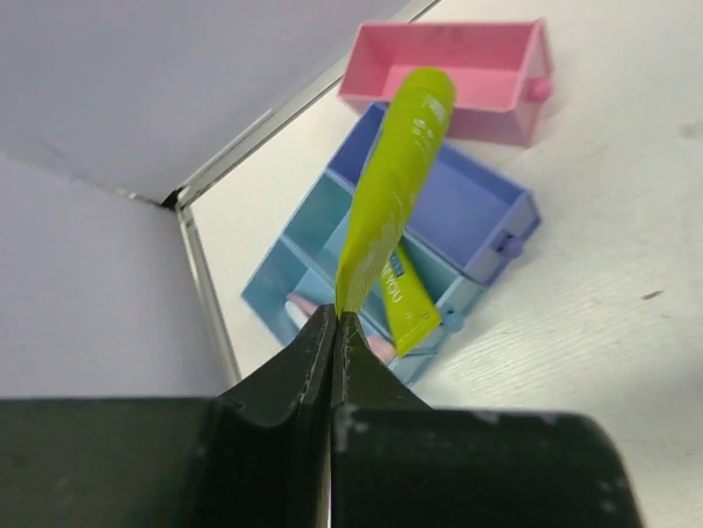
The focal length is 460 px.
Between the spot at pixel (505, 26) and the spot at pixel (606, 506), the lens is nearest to the spot at pixel (606, 506).
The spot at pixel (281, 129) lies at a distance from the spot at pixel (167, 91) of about 13.2 cm.
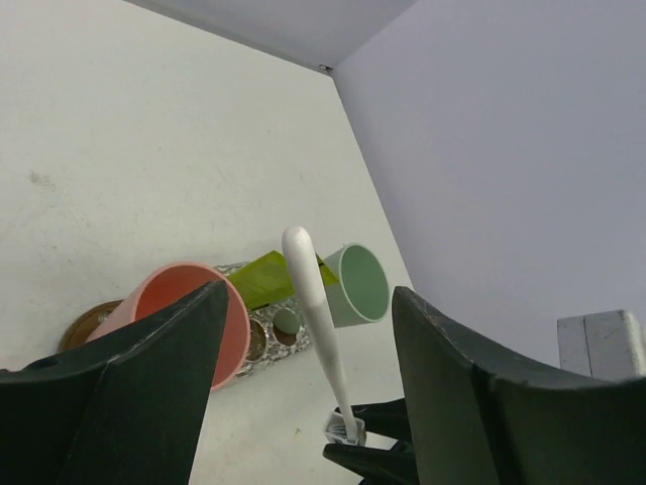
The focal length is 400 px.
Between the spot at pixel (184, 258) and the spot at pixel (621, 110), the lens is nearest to the spot at pixel (184, 258).
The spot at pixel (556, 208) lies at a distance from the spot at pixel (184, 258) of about 61.6 cm.
